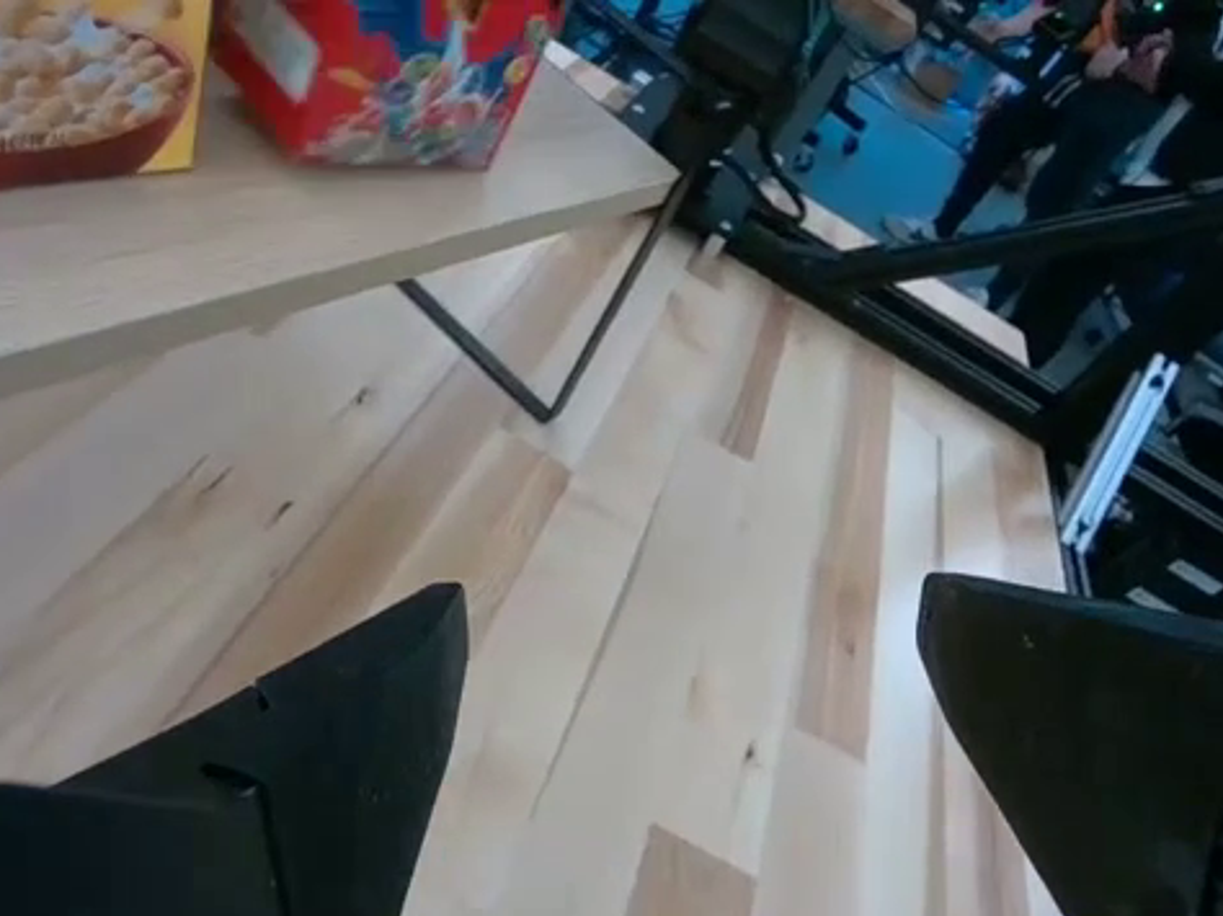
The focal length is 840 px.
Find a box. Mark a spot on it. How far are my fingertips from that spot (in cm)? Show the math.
Where the fingertips would meet: at (691, 618), depth ≈ 11.0 cm
Box: at (385, 81), depth ≈ 22.2 cm
Ahead = object depth - fingertip depth = 22.2 - 11.0 = 11.2 cm
Right of the fingertips ≈ -7.1 cm
Down from the fingertips ≈ -12.3 cm
Straight-line distance = √(ahead² + right² + down²) = √(11.2² + (-7.1)² + (-12.3)²) = 18.1 cm
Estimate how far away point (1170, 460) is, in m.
0.680
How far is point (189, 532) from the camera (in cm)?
30.5
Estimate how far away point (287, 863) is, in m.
0.063
